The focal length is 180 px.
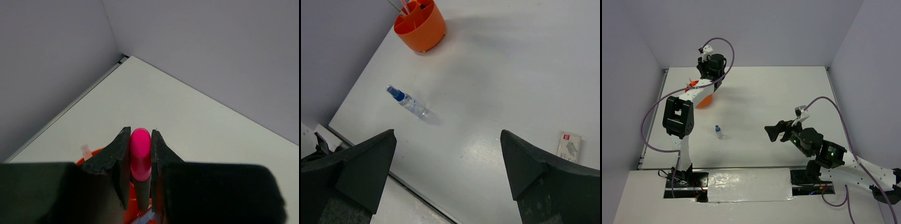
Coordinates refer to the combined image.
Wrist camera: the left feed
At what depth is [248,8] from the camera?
22.5cm

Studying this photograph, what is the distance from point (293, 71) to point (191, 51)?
6.51 inches

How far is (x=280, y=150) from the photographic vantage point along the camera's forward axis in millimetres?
326

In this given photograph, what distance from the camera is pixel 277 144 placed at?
33.2 centimetres

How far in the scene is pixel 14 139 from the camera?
426mm

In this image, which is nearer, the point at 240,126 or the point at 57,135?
the point at 240,126

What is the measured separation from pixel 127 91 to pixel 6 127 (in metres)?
0.281

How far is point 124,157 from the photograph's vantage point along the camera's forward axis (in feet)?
0.291

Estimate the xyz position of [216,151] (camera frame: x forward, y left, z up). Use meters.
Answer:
(0.343, -0.125, -0.070)

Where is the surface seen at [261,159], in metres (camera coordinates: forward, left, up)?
(0.323, -0.199, -0.081)

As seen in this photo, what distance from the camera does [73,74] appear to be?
46.4cm

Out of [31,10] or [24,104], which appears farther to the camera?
[24,104]

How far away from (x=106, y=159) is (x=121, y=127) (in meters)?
0.318

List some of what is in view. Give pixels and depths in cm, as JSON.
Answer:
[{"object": "black highlighter", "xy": [140, 154], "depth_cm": 9.7}]

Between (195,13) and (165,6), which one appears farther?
(165,6)

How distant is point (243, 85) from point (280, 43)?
98 mm

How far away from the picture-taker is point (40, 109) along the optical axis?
0.441 m

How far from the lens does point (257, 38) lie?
0.244m
